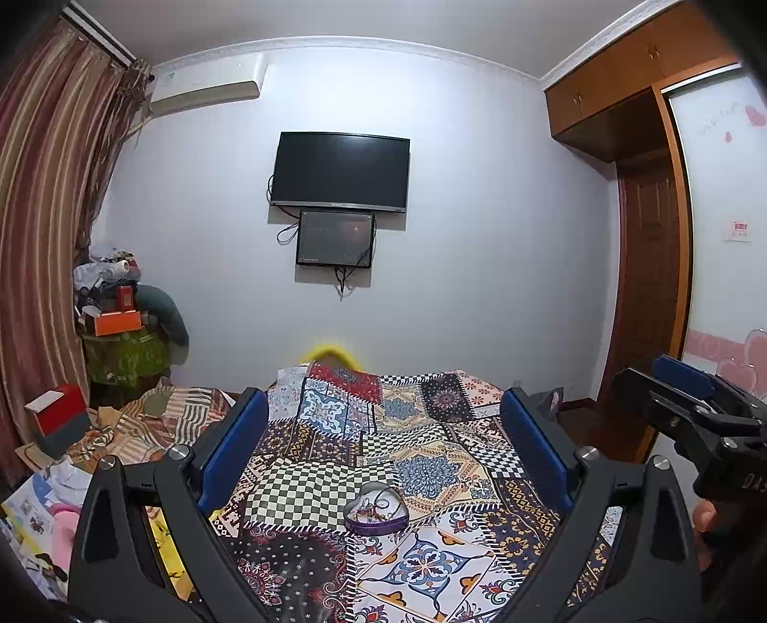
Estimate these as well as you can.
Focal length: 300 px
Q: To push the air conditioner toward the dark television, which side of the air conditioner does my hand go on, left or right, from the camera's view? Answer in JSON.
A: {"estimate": "left"}
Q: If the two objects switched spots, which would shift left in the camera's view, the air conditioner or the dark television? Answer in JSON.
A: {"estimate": "the dark television"}
